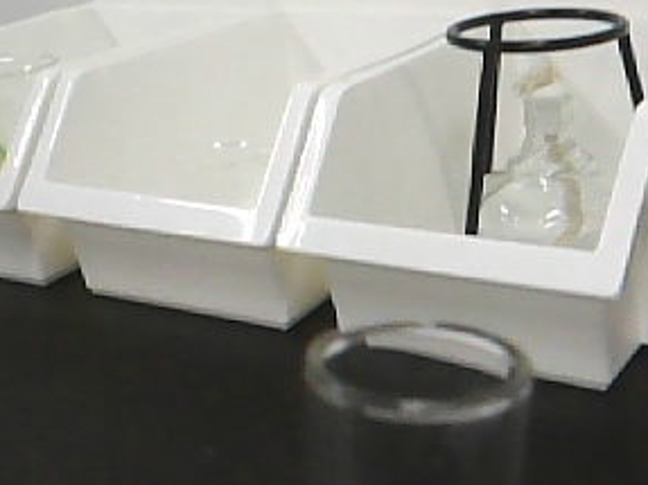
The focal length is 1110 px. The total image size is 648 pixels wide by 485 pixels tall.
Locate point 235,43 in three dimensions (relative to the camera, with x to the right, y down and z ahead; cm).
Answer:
(-5.2, -11.8, 68.1)

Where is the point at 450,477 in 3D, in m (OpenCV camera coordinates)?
(0.011, 0.021, 0.100)

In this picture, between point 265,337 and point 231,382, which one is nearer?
point 231,382

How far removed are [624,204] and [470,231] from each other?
9.6 centimetres

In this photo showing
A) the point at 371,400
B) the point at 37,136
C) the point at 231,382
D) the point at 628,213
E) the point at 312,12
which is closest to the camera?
the point at 371,400

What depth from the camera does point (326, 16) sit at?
2.326ft

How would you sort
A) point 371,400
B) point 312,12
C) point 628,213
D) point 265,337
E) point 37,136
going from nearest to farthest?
point 371,400 → point 628,213 → point 265,337 → point 37,136 → point 312,12

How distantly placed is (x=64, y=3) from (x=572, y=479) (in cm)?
58.6

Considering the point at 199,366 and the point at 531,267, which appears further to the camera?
the point at 199,366

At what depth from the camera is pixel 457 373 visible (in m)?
0.103

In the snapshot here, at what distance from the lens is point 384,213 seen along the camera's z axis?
537mm

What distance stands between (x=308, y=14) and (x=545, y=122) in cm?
24.7

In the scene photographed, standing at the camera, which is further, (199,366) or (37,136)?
(37,136)

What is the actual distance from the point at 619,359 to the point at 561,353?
2.6 cm

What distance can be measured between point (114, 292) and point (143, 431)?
150mm

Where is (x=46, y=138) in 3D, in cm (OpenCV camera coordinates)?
(-13.9, -5.2, 57.9)

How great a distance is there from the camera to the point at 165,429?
1.493 ft

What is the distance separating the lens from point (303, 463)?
0.419m

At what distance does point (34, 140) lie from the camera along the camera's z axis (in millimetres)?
584

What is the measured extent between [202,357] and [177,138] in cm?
17.2

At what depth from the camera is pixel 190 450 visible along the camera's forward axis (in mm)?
438

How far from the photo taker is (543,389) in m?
0.453

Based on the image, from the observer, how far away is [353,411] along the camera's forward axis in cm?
9.9
